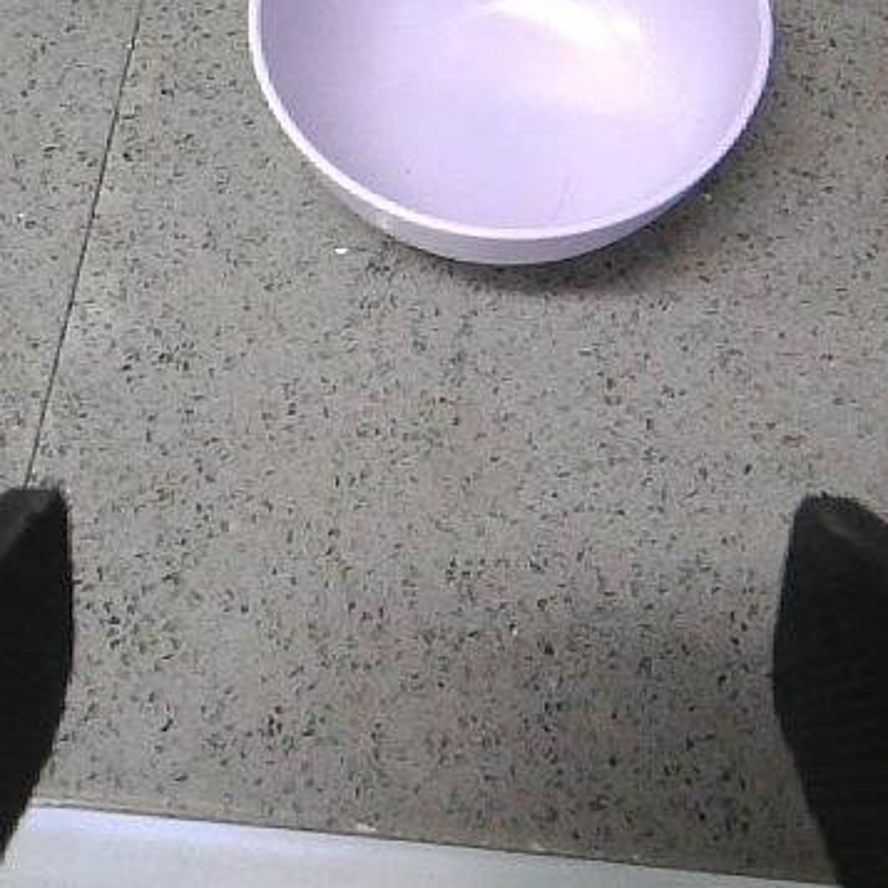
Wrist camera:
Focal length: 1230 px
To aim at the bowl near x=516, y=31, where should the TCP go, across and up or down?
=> right by 0.026 meters and up by 0.007 meters
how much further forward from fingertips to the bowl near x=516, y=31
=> approximately 0.263 meters
